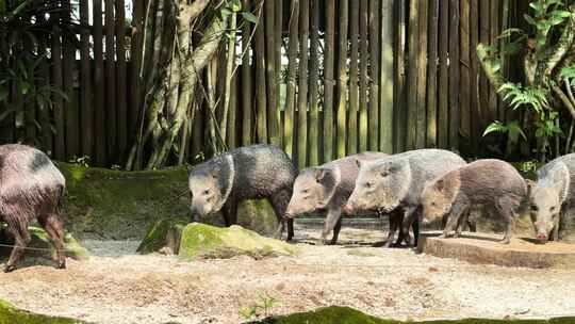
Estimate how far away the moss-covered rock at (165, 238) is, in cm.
740.6
